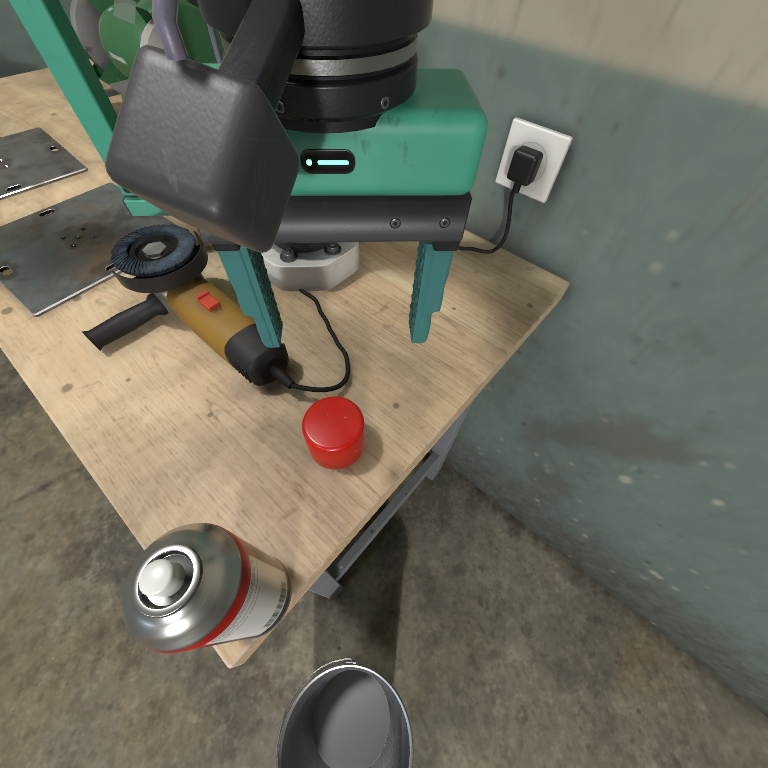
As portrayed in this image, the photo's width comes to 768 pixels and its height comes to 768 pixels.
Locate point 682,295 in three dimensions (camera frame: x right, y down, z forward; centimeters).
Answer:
(40.5, -12.0, 47.8)

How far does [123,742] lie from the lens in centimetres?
90.0

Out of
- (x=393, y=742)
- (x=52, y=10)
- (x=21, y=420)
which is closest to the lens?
(x=52, y=10)

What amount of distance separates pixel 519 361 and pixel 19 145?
114.7 cm

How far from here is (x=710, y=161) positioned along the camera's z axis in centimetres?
38.2

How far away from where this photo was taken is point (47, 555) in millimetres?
1125

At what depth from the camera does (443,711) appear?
3.124 ft

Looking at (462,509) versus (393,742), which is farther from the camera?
(462,509)

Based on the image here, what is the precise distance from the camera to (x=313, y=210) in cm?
13.9

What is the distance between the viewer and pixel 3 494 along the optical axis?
4.010 feet

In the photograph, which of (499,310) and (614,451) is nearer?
(499,310)

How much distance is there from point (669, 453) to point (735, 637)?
2.004 ft

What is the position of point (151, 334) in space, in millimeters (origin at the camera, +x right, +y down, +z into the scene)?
(-317, -67, 480)

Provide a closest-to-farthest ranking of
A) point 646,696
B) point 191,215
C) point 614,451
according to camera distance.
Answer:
1. point 191,215
2. point 614,451
3. point 646,696

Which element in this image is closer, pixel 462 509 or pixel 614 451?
pixel 614 451

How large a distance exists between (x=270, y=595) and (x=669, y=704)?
53.07 inches

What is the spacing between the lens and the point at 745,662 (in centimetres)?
88.1

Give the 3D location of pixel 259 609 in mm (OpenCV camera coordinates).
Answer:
(-84, 152, 238)

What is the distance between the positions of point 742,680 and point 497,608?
0.629m

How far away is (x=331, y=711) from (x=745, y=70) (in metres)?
1.403

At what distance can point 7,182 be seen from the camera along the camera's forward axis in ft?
2.168

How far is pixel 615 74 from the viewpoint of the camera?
389 mm

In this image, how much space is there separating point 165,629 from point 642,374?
69.3cm
